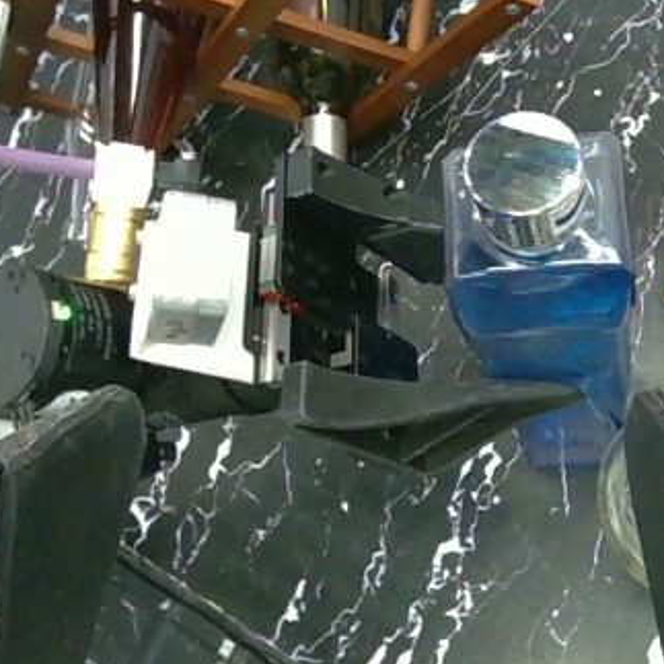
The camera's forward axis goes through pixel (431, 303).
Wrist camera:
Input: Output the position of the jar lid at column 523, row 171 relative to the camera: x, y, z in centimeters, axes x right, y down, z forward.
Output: (2.8, -4.0, 27.5)
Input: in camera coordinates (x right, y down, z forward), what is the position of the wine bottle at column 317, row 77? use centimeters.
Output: (-7.3, -14.5, 57.4)
